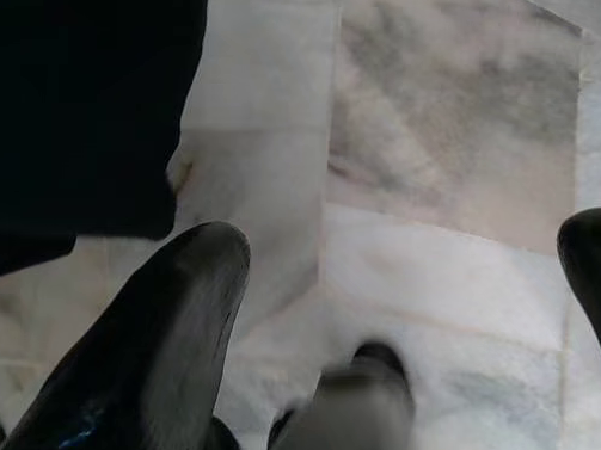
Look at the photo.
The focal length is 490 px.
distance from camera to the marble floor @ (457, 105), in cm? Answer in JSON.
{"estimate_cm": 59.6}
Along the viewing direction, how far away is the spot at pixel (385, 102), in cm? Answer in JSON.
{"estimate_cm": 61.3}
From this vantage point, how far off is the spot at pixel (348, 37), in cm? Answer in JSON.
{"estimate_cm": 62.8}
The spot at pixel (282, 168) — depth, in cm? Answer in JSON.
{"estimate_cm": 62.8}
